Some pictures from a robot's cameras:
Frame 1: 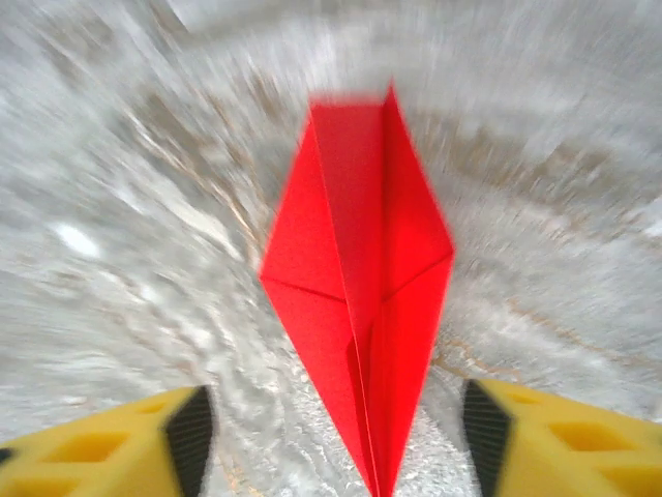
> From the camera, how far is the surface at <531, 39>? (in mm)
198 millimetres from the camera.
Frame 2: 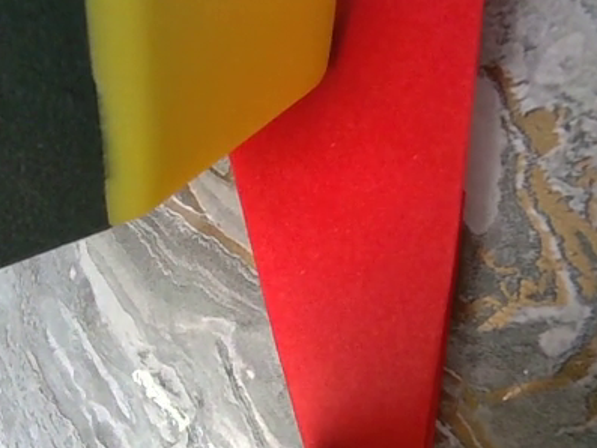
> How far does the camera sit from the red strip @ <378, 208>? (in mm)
It's 84 millimetres away.
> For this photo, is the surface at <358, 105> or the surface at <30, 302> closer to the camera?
Going with the surface at <358, 105>.
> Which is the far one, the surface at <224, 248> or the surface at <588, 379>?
The surface at <224, 248> is the more distant one.
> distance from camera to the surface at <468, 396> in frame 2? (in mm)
I'd estimate 79 millimetres.
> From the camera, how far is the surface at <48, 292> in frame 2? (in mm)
Somewhere near 138 millimetres.
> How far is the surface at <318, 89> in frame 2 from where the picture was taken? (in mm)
88 millimetres from the camera.
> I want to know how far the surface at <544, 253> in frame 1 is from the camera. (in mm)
189 millimetres or so.
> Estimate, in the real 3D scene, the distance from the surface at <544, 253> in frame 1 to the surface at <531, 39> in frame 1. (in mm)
approx 106 millimetres
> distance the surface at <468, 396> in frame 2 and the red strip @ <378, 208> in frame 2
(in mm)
About 29 millimetres apart.
